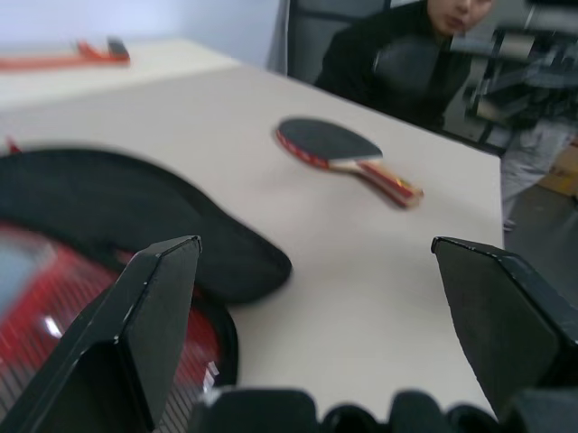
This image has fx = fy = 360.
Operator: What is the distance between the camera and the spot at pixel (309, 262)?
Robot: 32.7 cm
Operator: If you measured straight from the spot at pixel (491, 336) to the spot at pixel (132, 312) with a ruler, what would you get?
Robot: 7.4 cm
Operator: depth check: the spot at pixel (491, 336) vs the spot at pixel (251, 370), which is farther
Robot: The spot at pixel (251, 370)
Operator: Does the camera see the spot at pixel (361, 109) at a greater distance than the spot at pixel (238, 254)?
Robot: Yes
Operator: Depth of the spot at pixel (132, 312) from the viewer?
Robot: 6.2 cm
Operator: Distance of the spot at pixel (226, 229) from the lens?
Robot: 33.0 cm
